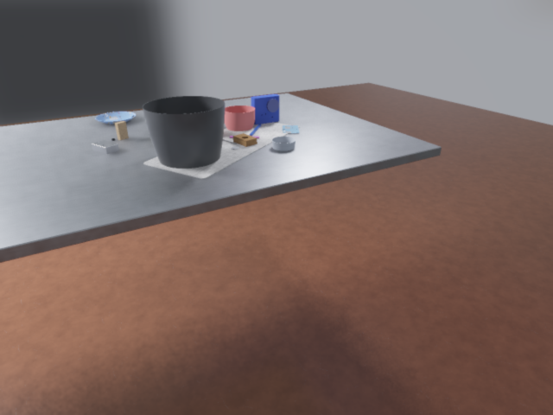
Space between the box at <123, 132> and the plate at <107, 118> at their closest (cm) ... 14.9 centimetres
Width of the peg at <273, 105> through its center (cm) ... 4.5 centimetres
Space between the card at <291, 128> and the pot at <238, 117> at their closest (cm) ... 9.4 centimetres
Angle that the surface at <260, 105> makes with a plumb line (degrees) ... 0 deg
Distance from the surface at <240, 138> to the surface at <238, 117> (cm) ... 13.1 centimetres
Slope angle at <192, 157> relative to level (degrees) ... 79 deg
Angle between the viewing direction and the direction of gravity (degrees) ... 62 deg
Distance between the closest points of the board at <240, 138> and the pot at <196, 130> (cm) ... 7.8 centimetres
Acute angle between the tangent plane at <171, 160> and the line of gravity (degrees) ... 12 deg
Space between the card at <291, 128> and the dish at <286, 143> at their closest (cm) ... 9.5 centimetres
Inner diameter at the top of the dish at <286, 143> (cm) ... 6.6 centimetres
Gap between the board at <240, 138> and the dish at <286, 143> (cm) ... 4.6 centimetres
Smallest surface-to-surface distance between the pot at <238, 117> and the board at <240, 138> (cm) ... 7.6 centimetres
